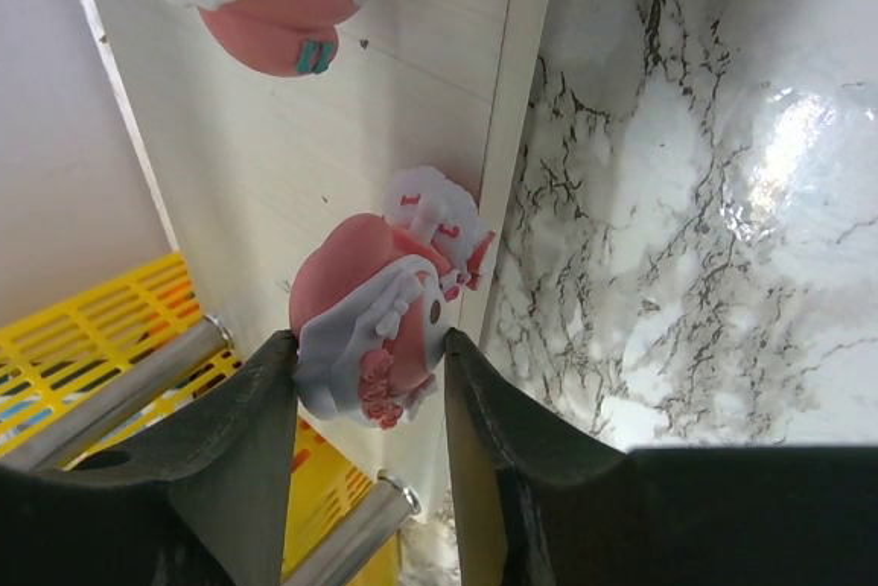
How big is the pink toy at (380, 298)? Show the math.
Actual size: about 6.6 cm
Edges: (326, 419), (438, 173)
Apparent size = sqrt((438 - 326)^2 + (419 - 173)^2) = 270 px
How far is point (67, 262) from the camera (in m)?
0.52
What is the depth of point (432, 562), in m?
0.58
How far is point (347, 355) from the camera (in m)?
0.13
